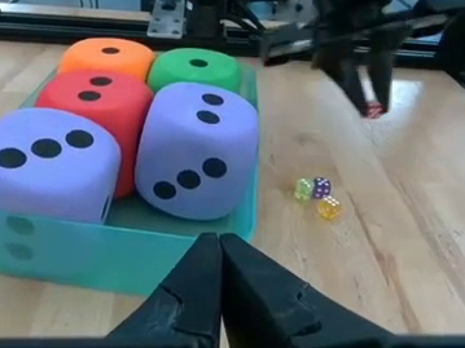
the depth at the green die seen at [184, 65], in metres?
~0.375 m

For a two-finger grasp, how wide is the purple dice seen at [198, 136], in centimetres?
~8.4 cm

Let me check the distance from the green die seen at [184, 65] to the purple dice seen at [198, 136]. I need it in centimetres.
~11.4 cm

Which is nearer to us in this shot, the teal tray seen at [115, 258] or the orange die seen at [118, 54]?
the teal tray

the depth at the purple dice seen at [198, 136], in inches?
~11.3 in

